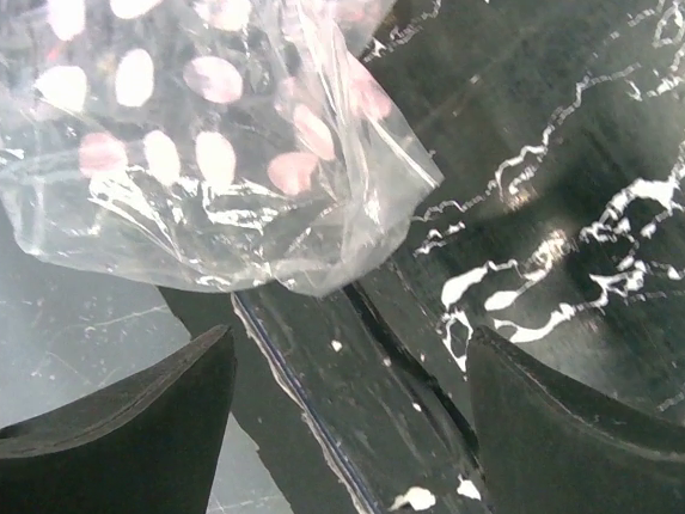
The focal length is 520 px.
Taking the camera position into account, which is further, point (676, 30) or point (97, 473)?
point (676, 30)

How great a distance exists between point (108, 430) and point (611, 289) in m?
0.19

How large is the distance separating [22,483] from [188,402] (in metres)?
0.05

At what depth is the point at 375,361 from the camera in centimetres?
26.7

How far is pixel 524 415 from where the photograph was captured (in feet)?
0.32

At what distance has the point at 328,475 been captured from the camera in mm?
294

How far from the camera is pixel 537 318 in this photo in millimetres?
217

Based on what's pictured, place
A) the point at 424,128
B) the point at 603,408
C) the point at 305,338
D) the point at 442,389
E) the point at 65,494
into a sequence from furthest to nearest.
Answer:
the point at 305,338 → the point at 442,389 → the point at 424,128 → the point at 603,408 → the point at 65,494

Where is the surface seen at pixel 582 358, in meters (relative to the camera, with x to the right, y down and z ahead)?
(0.099, 0.042, 0.210)

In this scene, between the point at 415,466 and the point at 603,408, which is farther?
the point at 415,466

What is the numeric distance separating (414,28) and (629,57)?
0.09 metres

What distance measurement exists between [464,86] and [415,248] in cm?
7.3

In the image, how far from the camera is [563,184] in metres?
0.20

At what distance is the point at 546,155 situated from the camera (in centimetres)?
20.3

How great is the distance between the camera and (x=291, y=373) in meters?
0.30

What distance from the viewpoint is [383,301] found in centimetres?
25.9

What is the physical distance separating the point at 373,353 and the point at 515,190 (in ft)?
0.36

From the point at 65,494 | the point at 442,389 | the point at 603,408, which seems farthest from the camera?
the point at 442,389

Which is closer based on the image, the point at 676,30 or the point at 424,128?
the point at 676,30

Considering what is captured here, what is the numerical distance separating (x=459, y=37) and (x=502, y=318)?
119mm

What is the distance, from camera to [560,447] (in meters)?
0.08

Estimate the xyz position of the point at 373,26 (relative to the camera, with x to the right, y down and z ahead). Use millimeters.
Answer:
(14, -100, 227)

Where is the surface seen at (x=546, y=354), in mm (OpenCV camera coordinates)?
(87, 42, 217)
